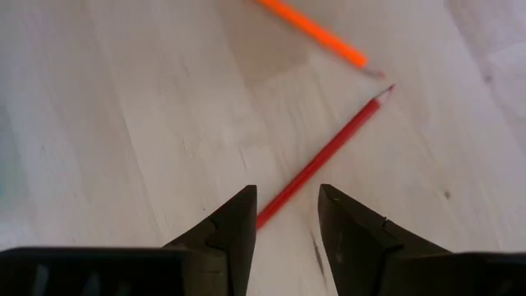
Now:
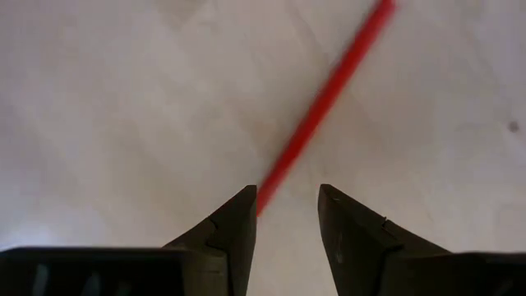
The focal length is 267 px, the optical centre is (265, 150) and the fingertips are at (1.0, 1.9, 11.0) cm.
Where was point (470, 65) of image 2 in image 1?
[421, 150]
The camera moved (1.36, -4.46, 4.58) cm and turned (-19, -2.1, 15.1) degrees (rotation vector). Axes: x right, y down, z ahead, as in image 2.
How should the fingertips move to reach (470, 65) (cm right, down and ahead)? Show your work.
Same point in image 1: (421, 150)
Lens distortion: small
Without the rotation = (421, 150) rotated by (19, 2.1, -15.1) degrees = (430, 10)
Shift in y = 10 − 65 = -55 px
Pixels from centre = 10 − 150 = -140 px
Depth = (focal length × move down − pixels from centre × move ahead) / shift = (267 × (-4.46) − (-140) × 4.58) / (-55) = (-1190.82 − (-641.2)) / (-55) = -549.62 / (-55) = 10.0 cm
Right of the camera = (x − centre x) × depth / focal length = (470 − 265) × 10.0 / 267 = 7.7 cm
Down from the camera = (y − centre y) × depth / focal length = (65 − 150) × 10.0 / 267 = -3.2 cm
Offset = (right, down, depth) − fingertips = (7.7, -3.2, 10.0) − (1.0, 1.9, 11.0) = (6.7, -5.1, -1.0) cm
Between the fingers? no
